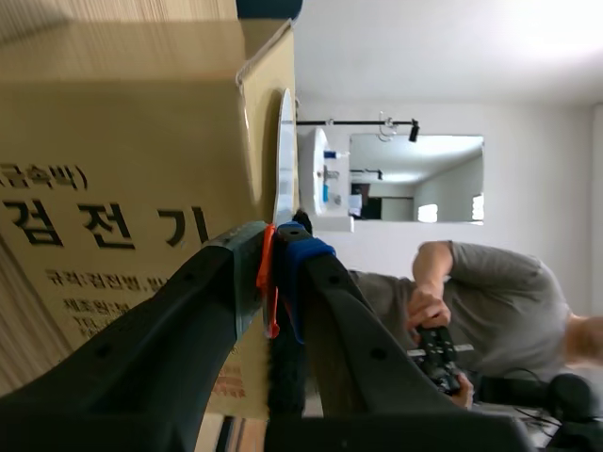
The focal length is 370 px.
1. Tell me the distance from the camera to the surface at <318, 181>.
7.7ft
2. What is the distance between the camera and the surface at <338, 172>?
8.5ft
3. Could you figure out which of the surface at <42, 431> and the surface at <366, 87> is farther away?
the surface at <366, 87>
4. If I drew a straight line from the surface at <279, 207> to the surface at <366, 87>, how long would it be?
7.8ft
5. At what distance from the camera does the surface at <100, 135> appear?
0.3ft
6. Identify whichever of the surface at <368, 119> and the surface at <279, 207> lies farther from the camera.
the surface at <368, 119>
